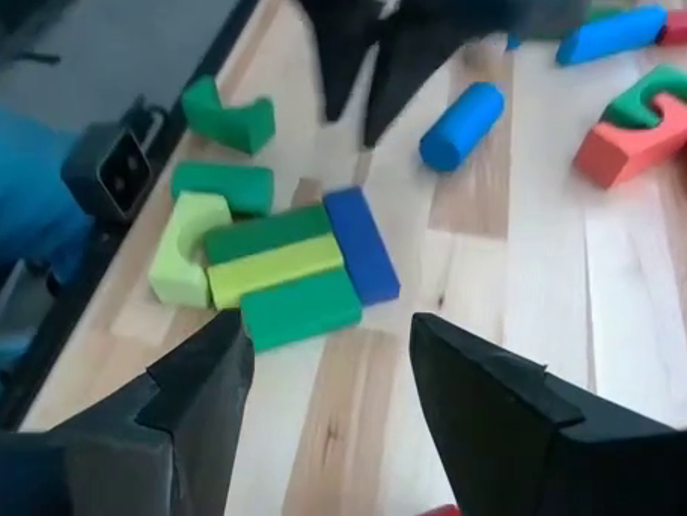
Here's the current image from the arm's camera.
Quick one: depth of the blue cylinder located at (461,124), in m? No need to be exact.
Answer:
0.31 m
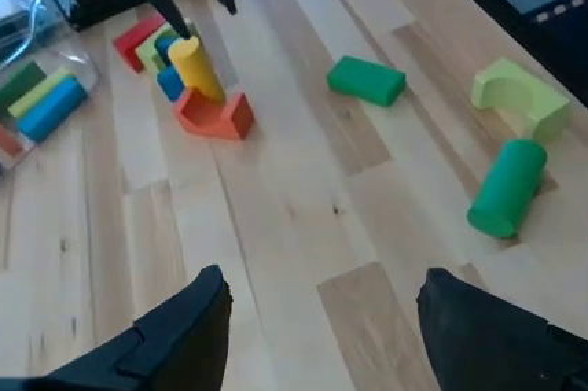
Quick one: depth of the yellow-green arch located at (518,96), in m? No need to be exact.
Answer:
0.32 m
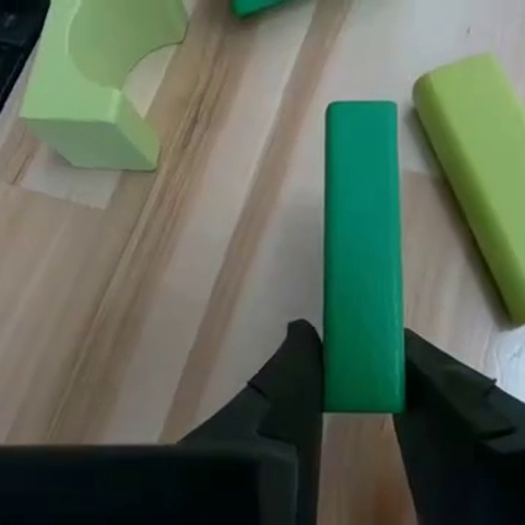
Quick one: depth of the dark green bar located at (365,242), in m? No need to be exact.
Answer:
0.09 m
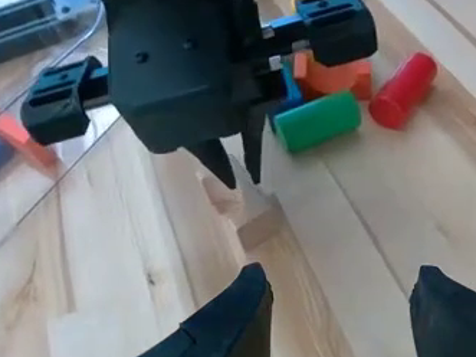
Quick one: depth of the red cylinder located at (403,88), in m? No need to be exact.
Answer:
0.35 m
